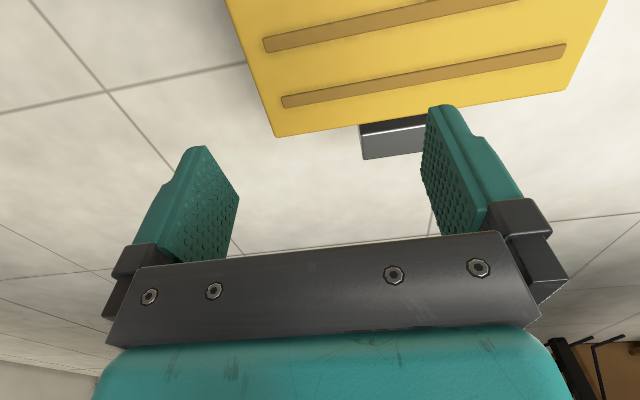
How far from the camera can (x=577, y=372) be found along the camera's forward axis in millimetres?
1431

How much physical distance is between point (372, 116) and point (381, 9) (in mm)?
89

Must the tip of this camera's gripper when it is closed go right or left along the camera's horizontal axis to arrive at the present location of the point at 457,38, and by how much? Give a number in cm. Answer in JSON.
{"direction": "right", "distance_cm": 11.1}

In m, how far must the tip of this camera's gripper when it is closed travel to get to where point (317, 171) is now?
0.398

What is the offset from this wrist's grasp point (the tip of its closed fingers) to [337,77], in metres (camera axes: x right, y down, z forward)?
(0.016, -0.089, 0.113)

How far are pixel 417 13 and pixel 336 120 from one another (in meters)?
0.107

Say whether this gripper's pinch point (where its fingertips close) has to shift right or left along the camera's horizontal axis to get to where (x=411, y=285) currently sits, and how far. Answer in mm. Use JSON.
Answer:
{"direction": "right", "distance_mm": 20}

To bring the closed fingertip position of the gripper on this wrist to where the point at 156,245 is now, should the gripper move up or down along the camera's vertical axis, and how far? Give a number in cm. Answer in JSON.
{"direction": "down", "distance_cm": 3.4}

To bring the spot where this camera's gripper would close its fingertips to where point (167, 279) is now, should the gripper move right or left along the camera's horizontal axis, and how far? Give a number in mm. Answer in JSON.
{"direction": "left", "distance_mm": 40}

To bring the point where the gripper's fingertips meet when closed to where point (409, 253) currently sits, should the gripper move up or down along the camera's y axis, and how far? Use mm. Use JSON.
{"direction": "down", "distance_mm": 32}

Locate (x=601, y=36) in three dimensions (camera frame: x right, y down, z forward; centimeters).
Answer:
(35.5, -20.6, 34.8)

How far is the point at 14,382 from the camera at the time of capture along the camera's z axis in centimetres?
193.3

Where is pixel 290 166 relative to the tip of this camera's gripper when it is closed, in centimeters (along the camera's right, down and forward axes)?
(-5.5, -4.4, 38.5)

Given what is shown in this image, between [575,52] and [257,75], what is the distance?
26.7cm

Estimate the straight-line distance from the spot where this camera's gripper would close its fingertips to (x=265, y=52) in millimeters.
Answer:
149

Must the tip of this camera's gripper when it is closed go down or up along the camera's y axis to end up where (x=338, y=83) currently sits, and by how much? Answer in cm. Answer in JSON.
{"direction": "up", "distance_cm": 8.5}

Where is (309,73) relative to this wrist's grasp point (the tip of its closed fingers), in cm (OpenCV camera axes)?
(-0.9, -9.1, 11.1)

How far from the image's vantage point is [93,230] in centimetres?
67.4

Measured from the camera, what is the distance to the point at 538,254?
0.065 meters

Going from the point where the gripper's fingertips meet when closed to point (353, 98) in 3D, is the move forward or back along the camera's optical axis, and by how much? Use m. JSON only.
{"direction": "forward", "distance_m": 0.128}
